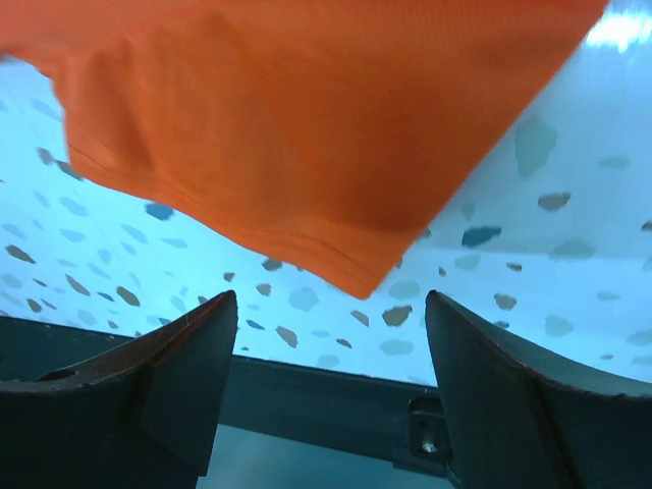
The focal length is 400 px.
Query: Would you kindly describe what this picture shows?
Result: Two dark gripper fingers are held over a pale speckled surface with a piece of orange fabric lying on it and a dark rail along its edge.
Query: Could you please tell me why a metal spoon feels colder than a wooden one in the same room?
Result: Metal conducts heat away from your hand faster than wood does.
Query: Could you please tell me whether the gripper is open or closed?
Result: The gripper is open, with a clear gap between its two fingers.
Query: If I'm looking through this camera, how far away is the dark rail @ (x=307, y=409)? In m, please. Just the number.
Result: 0.298
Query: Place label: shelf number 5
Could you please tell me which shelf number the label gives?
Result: Shelf number 5
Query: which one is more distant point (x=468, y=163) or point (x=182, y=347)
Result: point (x=468, y=163)
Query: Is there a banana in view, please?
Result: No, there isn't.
